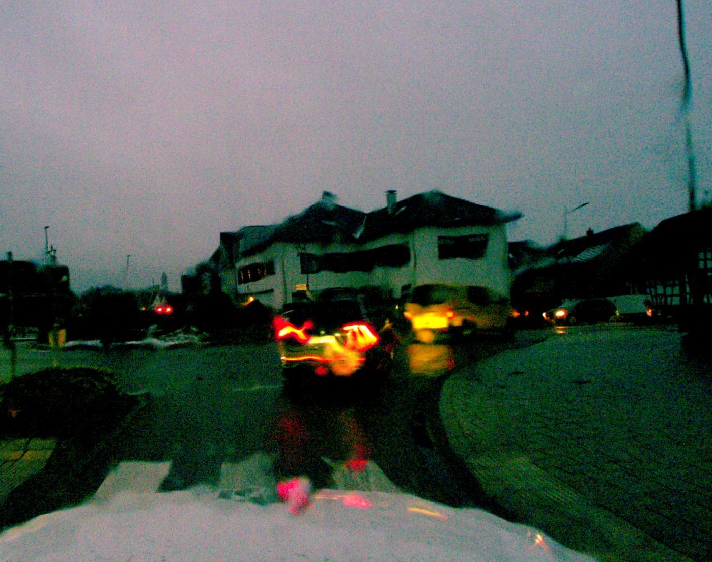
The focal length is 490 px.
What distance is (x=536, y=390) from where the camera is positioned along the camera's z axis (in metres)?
7.60

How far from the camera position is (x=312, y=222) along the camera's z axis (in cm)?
4683

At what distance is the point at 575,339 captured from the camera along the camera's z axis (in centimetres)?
1522

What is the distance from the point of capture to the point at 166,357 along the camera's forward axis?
1354 cm

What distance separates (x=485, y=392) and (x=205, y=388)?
4587 millimetres

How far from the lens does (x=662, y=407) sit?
640 cm

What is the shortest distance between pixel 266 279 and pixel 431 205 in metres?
15.8

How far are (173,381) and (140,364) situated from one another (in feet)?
11.1

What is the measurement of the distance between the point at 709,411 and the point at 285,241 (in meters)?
37.4

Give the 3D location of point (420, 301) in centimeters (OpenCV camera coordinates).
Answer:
(210, 72, 1808)

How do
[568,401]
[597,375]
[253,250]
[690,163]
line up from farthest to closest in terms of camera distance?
1. [253,250]
2. [690,163]
3. [597,375]
4. [568,401]

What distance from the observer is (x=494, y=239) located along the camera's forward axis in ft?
132

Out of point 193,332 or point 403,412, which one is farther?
point 193,332

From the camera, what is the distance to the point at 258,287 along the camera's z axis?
4735cm

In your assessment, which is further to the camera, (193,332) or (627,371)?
(193,332)

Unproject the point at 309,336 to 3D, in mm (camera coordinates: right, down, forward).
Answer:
(-849, 972, 8704)

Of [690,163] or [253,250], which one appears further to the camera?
[253,250]

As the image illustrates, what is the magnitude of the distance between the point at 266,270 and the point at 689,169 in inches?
1466

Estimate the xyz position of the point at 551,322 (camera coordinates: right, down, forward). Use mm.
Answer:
(11167, 2465, 32369)

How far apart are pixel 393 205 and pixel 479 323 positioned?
2725 cm

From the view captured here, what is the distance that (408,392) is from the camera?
8475 mm

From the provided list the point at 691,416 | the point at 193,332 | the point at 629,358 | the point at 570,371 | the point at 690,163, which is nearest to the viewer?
the point at 691,416

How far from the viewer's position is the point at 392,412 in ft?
23.4
